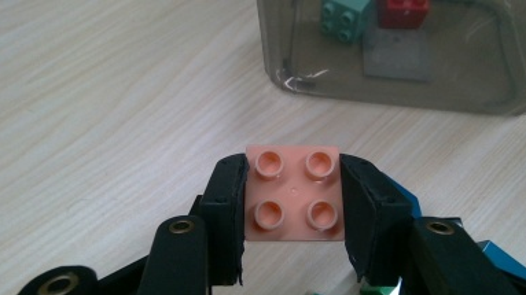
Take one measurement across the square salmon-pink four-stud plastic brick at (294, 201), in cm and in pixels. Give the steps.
Physical size ≈ 3.5 cm
Edges: (294, 146), (294, 239)
Apparent size = 239 - 146 = 93 px
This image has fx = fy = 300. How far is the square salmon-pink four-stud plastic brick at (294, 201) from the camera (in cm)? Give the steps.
Depth = focal length * physical size / apparent size = 300 * 3.5 / 93 = 11.3 cm
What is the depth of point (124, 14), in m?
0.25
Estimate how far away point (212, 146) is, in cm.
20.4
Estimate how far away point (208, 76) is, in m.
0.23
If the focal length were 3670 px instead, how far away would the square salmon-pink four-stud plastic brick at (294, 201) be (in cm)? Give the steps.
Depth = focal length * physical size / apparent size = 3670 * 3.5 / 93 = 138.1 cm
